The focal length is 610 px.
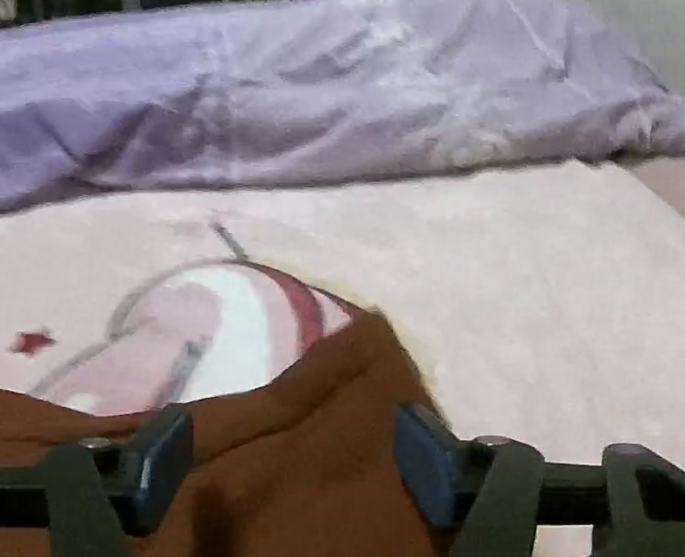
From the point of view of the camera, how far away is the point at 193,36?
622 millimetres

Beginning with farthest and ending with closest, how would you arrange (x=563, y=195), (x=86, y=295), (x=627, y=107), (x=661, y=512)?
(x=627, y=107)
(x=563, y=195)
(x=86, y=295)
(x=661, y=512)

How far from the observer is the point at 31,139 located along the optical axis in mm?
454

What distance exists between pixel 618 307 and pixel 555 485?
0.26 meters

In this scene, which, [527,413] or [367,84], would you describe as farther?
[367,84]

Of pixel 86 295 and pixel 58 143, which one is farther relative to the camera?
pixel 58 143

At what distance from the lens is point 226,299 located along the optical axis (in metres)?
0.33

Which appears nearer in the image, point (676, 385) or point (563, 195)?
point (676, 385)

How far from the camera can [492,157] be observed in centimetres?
47.8

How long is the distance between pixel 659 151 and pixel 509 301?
0.34 metres

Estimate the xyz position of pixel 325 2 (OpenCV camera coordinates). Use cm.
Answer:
(-1.6, -32.7, 67.8)

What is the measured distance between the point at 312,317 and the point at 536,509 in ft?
0.80

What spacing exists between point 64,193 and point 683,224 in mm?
480

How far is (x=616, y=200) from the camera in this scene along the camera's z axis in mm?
439

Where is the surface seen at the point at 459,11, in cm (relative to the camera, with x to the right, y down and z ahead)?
(14.9, -32.7, 69.8)

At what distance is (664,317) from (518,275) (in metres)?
0.09

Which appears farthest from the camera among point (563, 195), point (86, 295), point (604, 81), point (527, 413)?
point (604, 81)

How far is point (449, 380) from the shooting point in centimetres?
27.3

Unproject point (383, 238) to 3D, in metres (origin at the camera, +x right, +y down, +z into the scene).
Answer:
(0.026, -0.026, 0.391)

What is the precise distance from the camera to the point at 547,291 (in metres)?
0.34

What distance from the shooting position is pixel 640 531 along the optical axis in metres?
0.07

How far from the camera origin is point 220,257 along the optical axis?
1.213 feet

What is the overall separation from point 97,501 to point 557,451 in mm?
201
